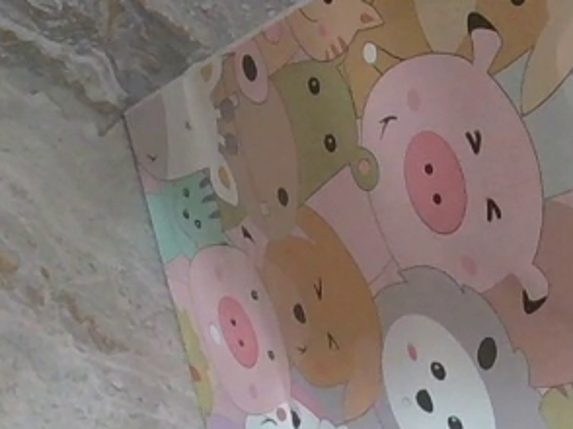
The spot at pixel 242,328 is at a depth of eleven inches.
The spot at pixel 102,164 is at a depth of thirteen inches.
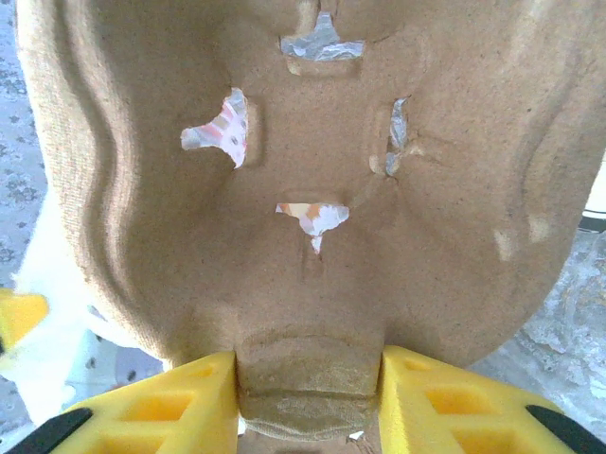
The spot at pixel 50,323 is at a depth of eleven inches.
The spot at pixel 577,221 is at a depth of three inches.
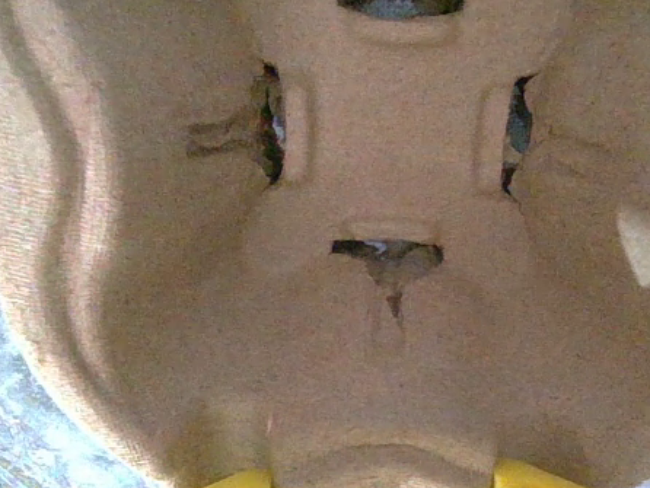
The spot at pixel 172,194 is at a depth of three inches.
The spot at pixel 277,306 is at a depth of four inches.
